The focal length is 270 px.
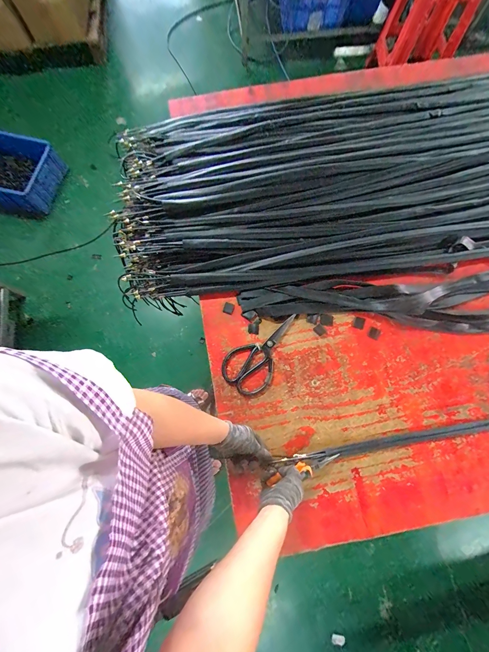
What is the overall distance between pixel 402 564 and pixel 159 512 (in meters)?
1.401

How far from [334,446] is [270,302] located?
1.148 ft

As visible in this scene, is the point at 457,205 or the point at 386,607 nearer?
the point at 457,205

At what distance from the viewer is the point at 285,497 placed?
471 mm

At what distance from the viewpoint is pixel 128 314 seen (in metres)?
1.467

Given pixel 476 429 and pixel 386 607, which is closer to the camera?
pixel 476 429

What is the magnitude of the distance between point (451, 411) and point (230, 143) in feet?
2.875

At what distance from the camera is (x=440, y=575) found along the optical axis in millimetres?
1154

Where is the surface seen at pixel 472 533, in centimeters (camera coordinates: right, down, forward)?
(97.9, 89.2, 117.2)

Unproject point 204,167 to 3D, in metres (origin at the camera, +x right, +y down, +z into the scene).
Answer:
(-0.106, -0.417, 0.718)

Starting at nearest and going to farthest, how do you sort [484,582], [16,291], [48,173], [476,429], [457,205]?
[476,429], [457,205], [484,582], [16,291], [48,173]

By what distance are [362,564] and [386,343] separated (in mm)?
1149

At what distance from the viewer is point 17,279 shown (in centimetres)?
150.8

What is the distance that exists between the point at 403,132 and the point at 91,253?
5.360 ft

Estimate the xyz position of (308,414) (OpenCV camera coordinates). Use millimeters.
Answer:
(143, 196, 607)

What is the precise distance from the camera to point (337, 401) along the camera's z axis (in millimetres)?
613

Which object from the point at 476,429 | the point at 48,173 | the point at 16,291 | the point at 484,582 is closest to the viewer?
the point at 476,429

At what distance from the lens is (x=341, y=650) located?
111.7 cm

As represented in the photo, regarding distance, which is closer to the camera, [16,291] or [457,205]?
[457,205]

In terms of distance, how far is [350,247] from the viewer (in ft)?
2.211

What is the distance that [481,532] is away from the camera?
117.3 cm

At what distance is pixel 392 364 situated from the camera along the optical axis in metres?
0.635

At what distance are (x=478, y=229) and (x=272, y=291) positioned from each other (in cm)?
54.4
